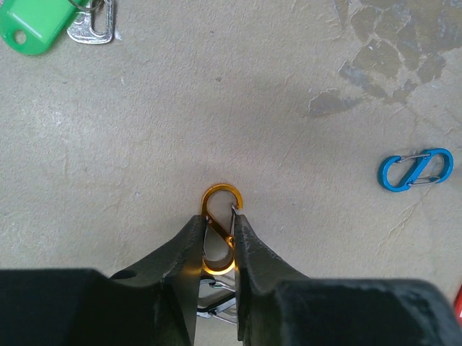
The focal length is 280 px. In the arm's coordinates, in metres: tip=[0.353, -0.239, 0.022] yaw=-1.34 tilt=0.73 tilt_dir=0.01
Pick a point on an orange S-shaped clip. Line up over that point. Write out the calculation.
Orange S-shaped clip: pixel (220, 270)
Going straight down, the gripper lands at: (217, 219)
Error right in the image ≈ 0.001 m
Error up in the image ≈ -0.029 m
Image right, in the arm's axes = (cos(yaw), sin(yaw)) = (cos(-1.34), sin(-1.34)) = (0.229, -0.973)
Image up, in the arm's axes = (-sin(yaw), cos(yaw)) = (0.973, 0.229)
Move = error right · image right + error up · image up = 0.001 · (0.229, -0.973) + (-0.029) · (0.973, 0.229) = (-0.028, -0.008) m
Goal = tip + move = (0.353, -0.239) + (-0.028, -0.008) = (0.325, -0.247) m
Length of the move = √((-0.028)² + (-0.008)²) = 0.029 m
Lined up to begin with (within 0.02 m)? 0.029 ≥ 0.02, so no
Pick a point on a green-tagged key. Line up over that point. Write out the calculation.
Green-tagged key: pixel (31, 23)
Going straight down, the gripper lands at: (217, 219)
Error right in the image ≈ -0.082 m
Error up in the image ≈ 0.093 m
Image right, in the arm's axes = (cos(yaw), sin(yaw)) = (cos(-1.34), sin(-1.34)) = (0.229, -0.973)
Image up, in the arm's axes = (-sin(yaw), cos(yaw)) = (0.973, 0.229)
Move = error right · image right + error up · image up = -0.082 · (0.229, -0.973) + 0.093 · (0.973, 0.229) = (0.072, 0.101) m
Goal = tip + move = (0.353, -0.239) + (0.072, 0.101) = (0.425, -0.138) m
Length of the move = √(0.072² + 0.101²) = 0.124 m
Lined up to begin with (within 0.02 m)? 0.124 ≥ 0.02, so no
